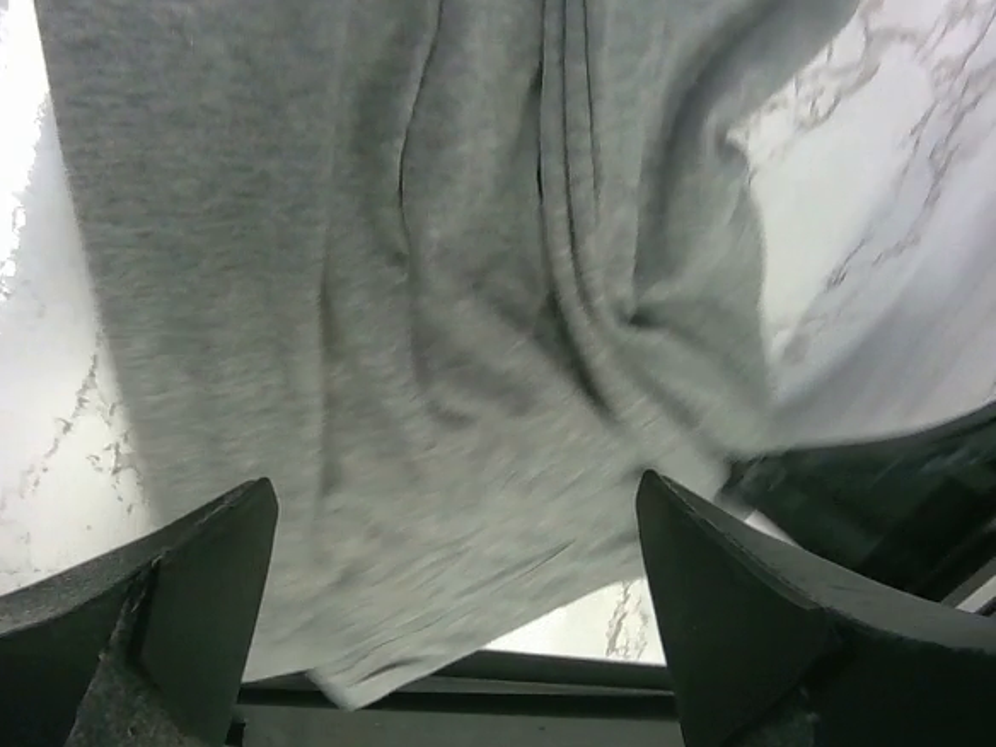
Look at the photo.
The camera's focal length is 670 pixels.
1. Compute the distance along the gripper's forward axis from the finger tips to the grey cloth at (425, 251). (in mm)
79 mm
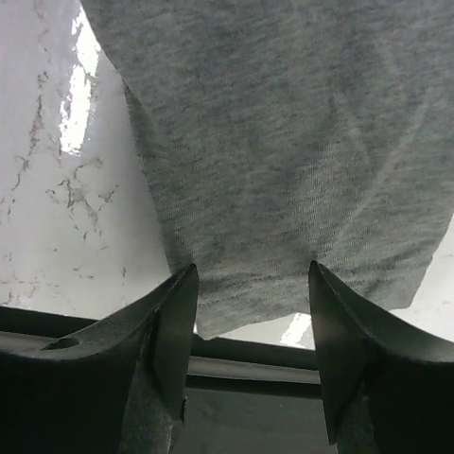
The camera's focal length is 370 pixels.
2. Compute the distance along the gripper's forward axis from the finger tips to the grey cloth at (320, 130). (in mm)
22 mm
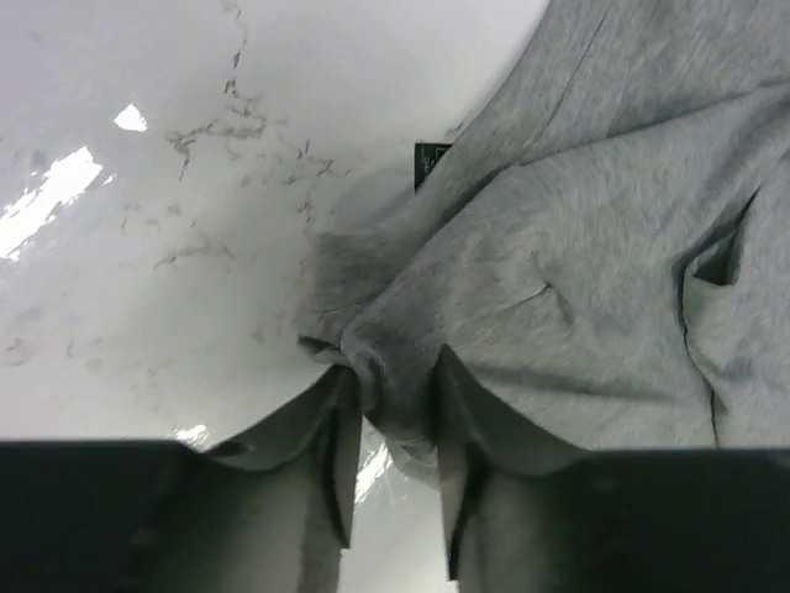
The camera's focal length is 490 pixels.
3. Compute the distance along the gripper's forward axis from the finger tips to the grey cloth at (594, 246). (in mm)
41 mm
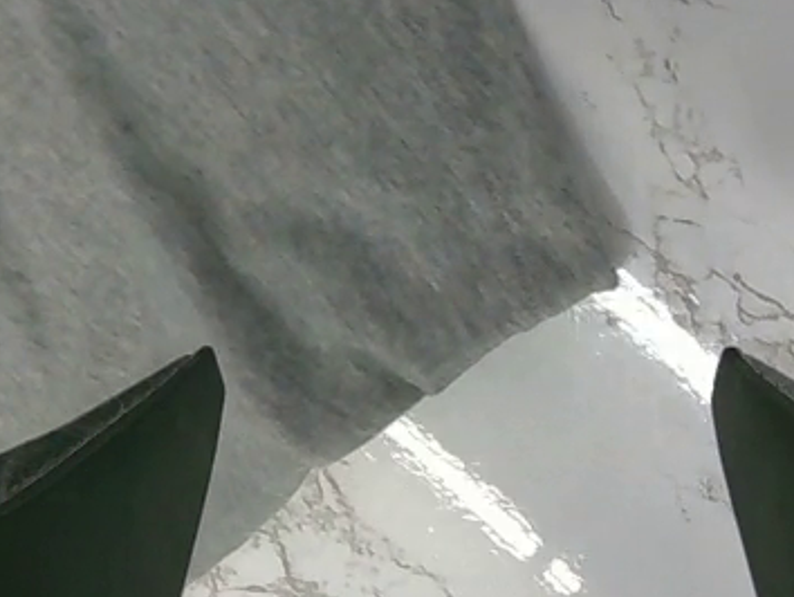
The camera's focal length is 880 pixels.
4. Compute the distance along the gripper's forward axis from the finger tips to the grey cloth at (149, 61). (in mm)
99 mm
